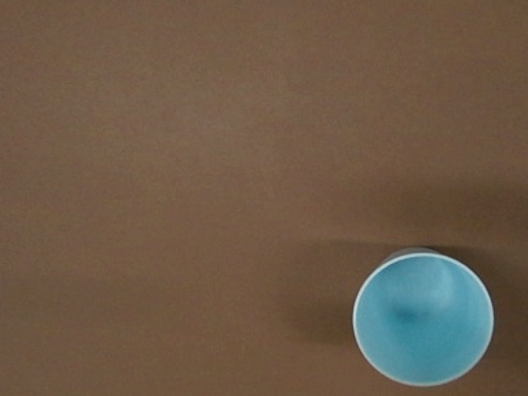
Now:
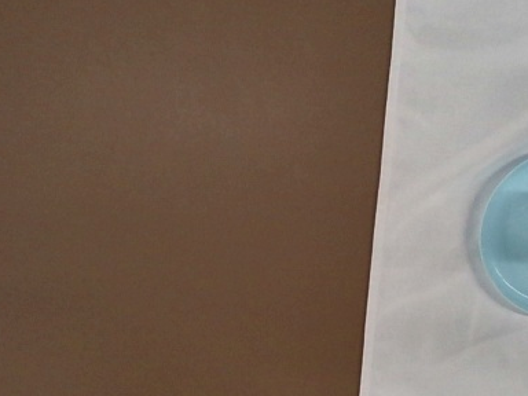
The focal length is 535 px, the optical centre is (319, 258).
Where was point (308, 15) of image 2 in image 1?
[464, 48]
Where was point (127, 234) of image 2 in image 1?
[164, 380]
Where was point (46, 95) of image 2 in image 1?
[39, 171]
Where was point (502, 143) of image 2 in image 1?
out of view
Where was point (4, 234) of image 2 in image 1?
out of view
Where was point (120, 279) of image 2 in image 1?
out of view
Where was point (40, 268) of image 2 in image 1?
out of view
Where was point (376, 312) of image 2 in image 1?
out of view
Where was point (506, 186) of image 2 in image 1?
out of view
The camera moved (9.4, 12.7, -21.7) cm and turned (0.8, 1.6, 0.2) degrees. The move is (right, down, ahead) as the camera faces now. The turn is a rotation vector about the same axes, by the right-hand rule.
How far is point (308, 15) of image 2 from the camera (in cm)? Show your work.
In image 1: (464, 48)
Lens distortion: small
With the camera's turn undone = (464, 48) rotated by (-0.8, -1.6, -0.2) degrees = (447, 58)
Disparity in x = 447 - 308 = 139 px
Pixels from centre = 447 - 319 = 128 px
Depth = (focal length * move right - pixels from centre * move ahead) / disparity = (535 * 9.4 - 128 * (-21.7)) / 139 = (5029 - (-2777.6)) / 139 = 7806.6 / 139 = 56.2 cm
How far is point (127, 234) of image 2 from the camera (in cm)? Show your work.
In image 1: (164, 380)
Lens distortion: small
With the camera's turn undone = (164, 380) rotated by (-0.8, -1.6, -0.2) degrees = (148, 390)
Disparity in y = 390 - 234 = 156 px
Pixels from centre = 390 - 258 = 132 px
Depth = (focal length * move down - pixels from centre * move ahead) / disparity = (535 * 12.7 - 132 * (-21.7)) / 156 = (6794.5 - (-2864.4)) / 156 = 9658.9 / 156 = 61.9 cm
